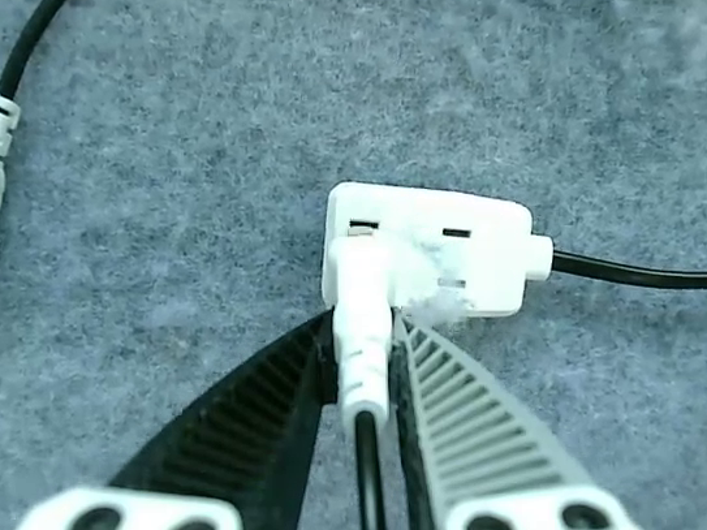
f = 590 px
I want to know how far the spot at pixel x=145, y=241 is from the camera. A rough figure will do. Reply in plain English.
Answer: Somewhere near 6 inches.
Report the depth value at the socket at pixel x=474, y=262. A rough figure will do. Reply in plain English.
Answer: Approximately 6 inches.
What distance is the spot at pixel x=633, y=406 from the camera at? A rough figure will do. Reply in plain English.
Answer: About 6 inches from the camera.
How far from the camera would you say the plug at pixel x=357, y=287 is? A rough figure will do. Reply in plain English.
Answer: Roughly 5 inches.
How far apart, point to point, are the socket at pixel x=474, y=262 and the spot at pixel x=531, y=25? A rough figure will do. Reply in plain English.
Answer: It's about 3 inches.
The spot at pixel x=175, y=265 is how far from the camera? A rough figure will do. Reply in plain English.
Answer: It's 6 inches away.
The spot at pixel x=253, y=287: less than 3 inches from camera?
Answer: no
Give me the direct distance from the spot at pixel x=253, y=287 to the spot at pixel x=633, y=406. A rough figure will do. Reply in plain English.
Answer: Just about 4 inches.
